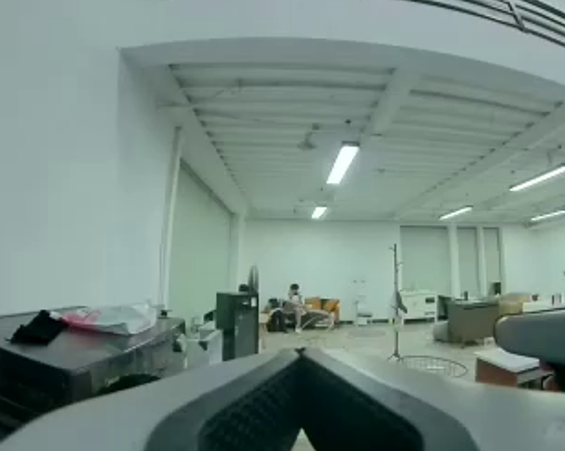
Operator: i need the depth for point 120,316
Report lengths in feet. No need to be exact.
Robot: Its depth is about 2 ft.
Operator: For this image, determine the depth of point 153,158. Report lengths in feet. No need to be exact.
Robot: It's roughly 7 ft from the lens.
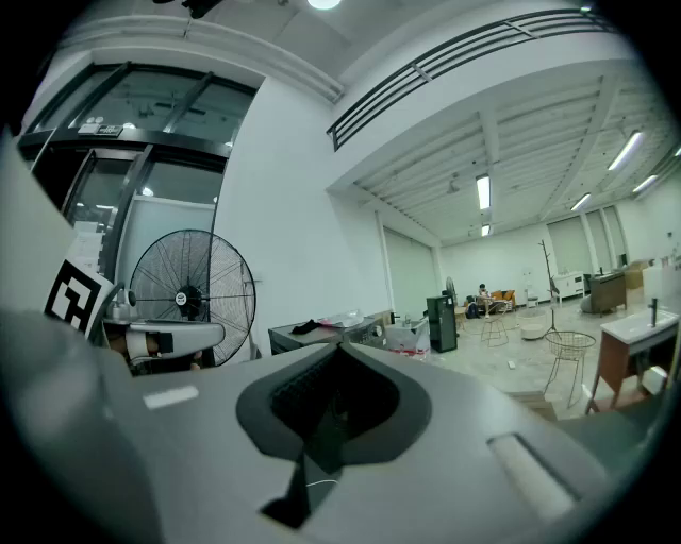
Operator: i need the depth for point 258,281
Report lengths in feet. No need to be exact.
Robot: Its depth is about 4 ft.
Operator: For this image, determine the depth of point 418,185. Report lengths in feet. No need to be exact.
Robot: It's roughly 8 ft from the lens.
